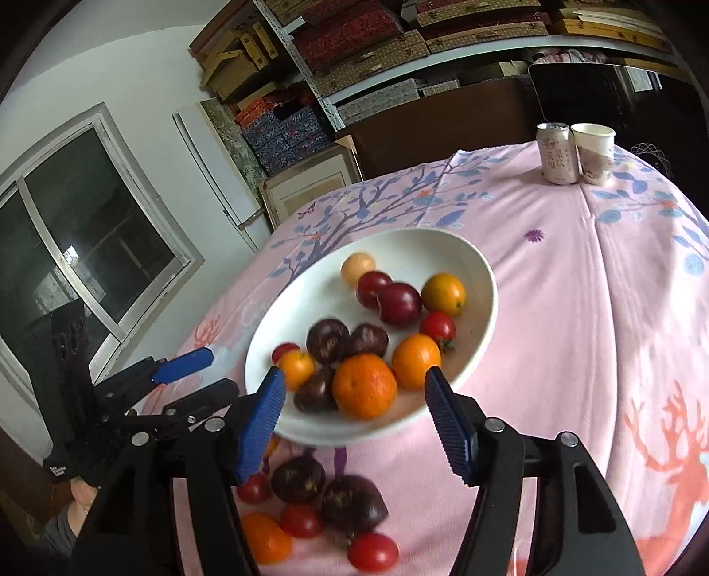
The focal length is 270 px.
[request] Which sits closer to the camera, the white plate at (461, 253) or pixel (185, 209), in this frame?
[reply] white plate at (461, 253)
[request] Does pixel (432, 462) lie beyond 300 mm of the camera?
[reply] No
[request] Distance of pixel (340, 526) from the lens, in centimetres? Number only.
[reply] 12.6
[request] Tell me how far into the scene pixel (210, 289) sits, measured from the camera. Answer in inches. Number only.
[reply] 50.9
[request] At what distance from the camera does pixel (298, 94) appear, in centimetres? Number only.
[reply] 124.6
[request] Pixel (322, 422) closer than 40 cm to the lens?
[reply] Yes
